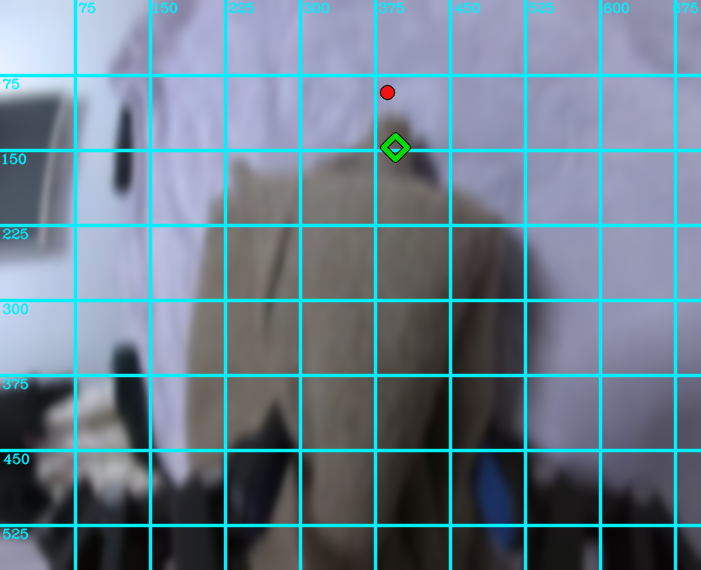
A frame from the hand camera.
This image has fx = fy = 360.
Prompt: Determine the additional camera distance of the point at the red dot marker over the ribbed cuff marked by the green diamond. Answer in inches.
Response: 1.3

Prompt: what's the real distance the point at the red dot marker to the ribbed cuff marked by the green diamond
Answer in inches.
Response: 2.2

